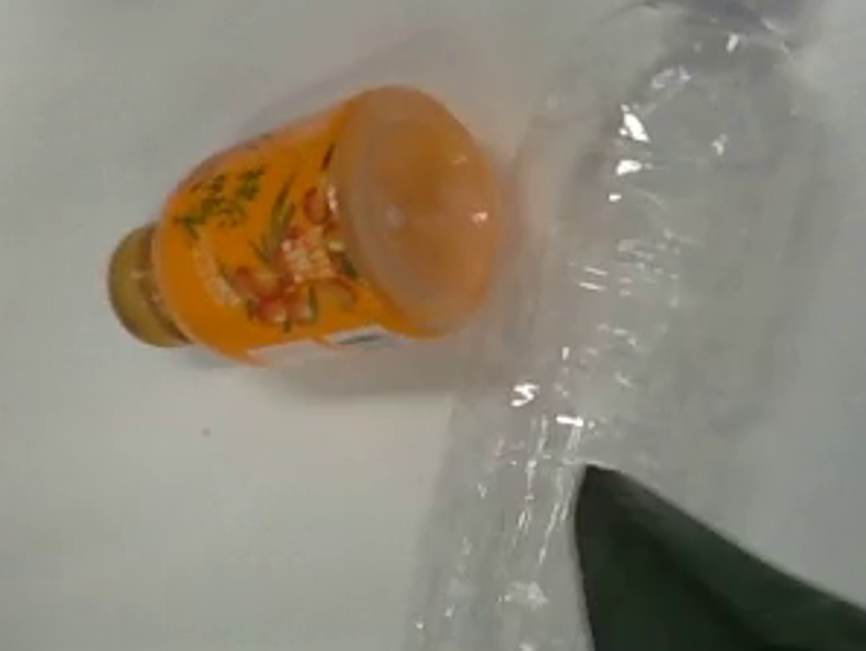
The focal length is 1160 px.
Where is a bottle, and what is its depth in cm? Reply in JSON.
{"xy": [336, 235], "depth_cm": 25.9}
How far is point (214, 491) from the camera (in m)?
0.39
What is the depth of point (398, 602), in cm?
35.6
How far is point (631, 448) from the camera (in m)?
0.31
